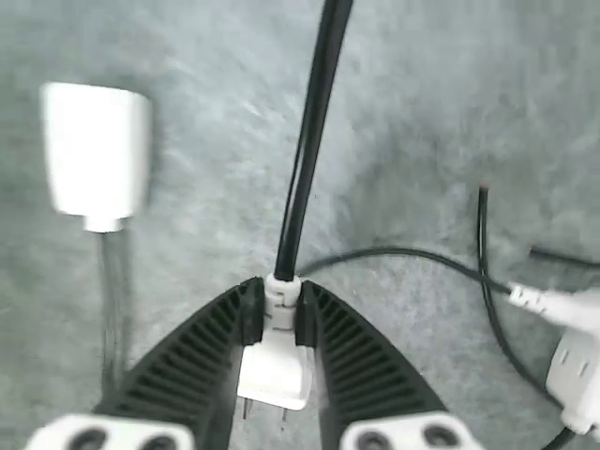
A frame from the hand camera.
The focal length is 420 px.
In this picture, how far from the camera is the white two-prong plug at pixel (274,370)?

about 13.4 cm

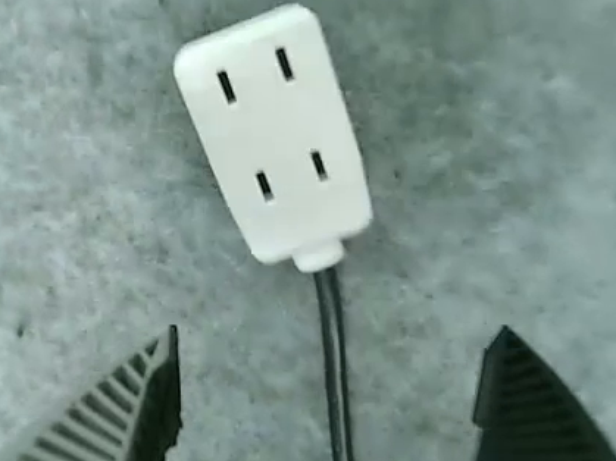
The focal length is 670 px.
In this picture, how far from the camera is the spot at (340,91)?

about 12.8 cm

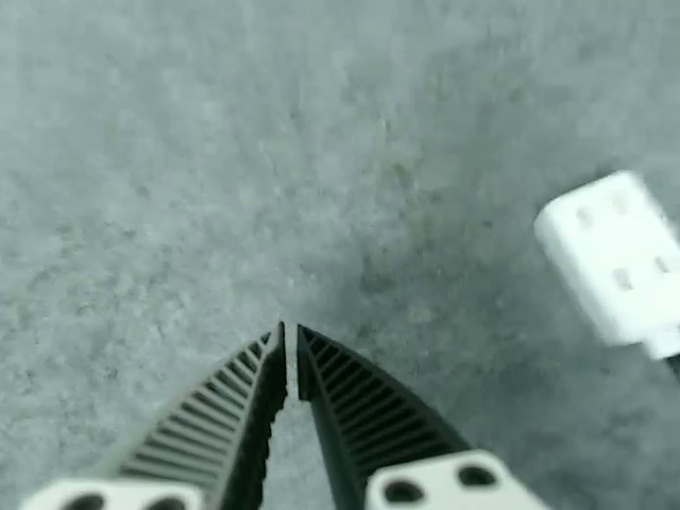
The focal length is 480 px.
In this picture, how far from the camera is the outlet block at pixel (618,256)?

about 13.2 cm

